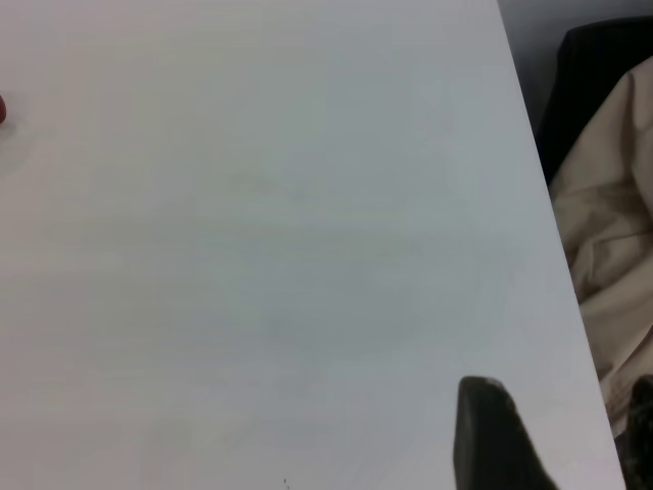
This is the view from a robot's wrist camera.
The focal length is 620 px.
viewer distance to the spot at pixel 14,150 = 527 mm.
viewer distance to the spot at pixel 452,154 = 562 mm.
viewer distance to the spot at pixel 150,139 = 544 mm.
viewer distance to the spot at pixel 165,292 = 472 mm.
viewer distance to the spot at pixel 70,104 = 556 mm.
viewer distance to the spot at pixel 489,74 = 618 mm.
